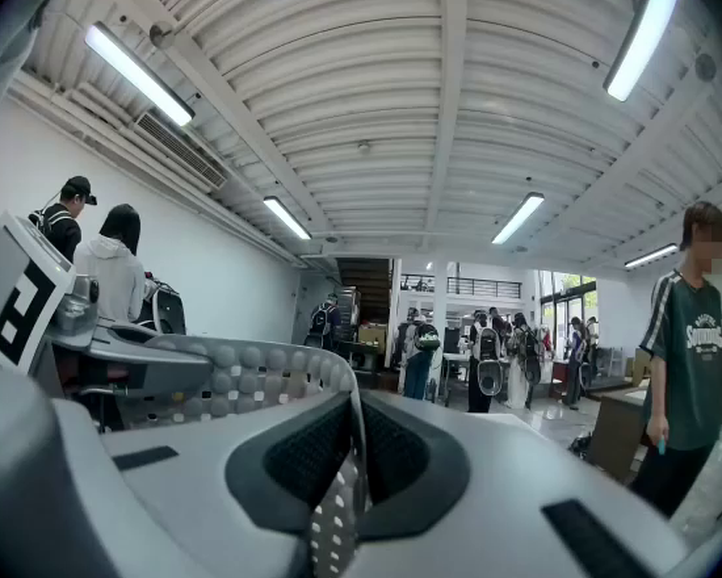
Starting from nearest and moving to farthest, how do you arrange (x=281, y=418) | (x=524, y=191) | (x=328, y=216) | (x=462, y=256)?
(x=281, y=418), (x=524, y=191), (x=328, y=216), (x=462, y=256)

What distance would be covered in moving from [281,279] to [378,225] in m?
2.677

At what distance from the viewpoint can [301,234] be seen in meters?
3.022

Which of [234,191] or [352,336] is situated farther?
[352,336]

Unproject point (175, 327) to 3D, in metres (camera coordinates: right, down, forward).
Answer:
(-1.548, 0.319, 1.266)

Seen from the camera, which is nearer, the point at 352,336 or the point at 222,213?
the point at 222,213

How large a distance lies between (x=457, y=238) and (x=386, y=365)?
8.980ft

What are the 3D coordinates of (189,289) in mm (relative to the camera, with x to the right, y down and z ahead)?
(-2515, 0, 2363)

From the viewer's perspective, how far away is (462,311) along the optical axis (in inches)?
159.37

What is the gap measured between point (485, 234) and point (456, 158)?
5.164 ft

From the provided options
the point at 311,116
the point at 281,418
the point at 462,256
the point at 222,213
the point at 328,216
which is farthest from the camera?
the point at 462,256

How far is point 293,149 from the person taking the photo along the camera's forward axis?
1806mm

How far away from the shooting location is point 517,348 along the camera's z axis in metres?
2.696

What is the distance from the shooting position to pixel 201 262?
8.296 feet

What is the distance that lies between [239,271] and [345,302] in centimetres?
220.4

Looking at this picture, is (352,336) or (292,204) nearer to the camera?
(292,204)

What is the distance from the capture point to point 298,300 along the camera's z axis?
4968 mm

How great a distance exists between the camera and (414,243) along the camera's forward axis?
149.78 inches

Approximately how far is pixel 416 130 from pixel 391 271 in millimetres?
3136

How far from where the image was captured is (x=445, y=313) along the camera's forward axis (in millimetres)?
3486

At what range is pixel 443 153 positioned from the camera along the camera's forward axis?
155.6 centimetres

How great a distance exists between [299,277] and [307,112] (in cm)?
409.7

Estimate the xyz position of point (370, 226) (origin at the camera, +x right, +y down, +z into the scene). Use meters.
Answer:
(0.174, -1.079, 3.352)
